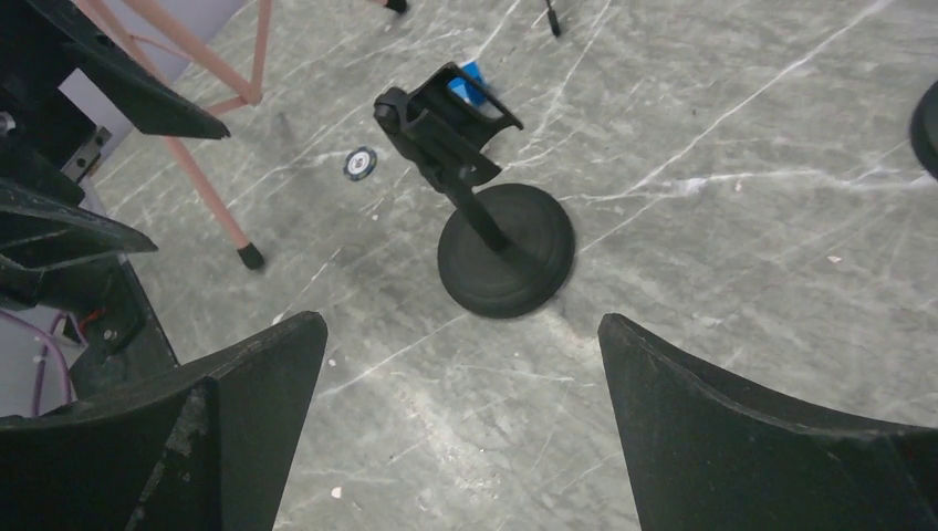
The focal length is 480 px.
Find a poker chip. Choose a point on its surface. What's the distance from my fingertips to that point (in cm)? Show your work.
Where the fingertips would meet: pixel (459, 323), depth ~ 14.9 cm
Poker chip: pixel (363, 157), depth ~ 50.4 cm
Forward = object depth - fingertip depth = 50.4 - 14.9 = 35.5 cm
Right of the fingertips ~ -11.4 cm
Down from the fingertips ~ -13.0 cm
Straight-line distance = sqrt(forward**2 + right**2 + down**2) = sqrt(35.5**2 + (-11.4)**2 + (-13.0)**2) = 39.5 cm
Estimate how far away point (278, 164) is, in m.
0.561
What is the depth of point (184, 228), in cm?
58.9
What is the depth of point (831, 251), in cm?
30.5
